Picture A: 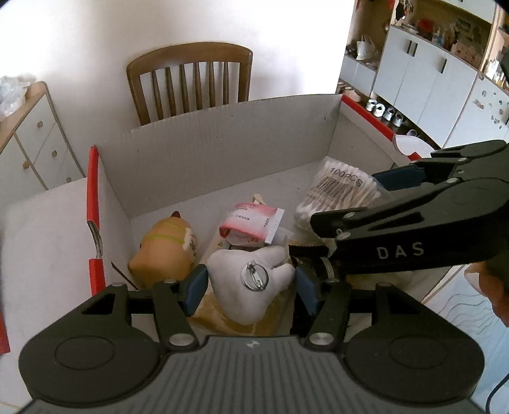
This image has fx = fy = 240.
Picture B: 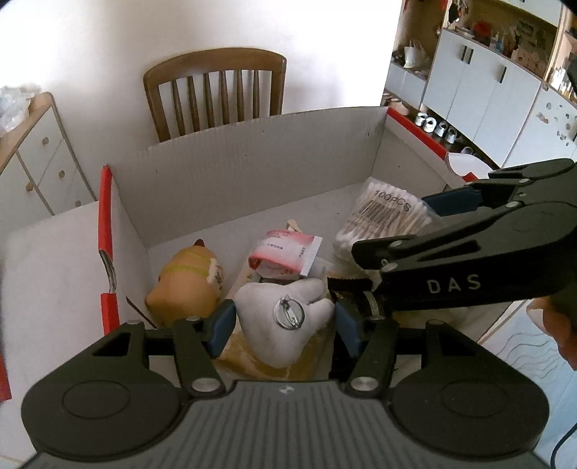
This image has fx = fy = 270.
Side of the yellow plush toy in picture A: left.
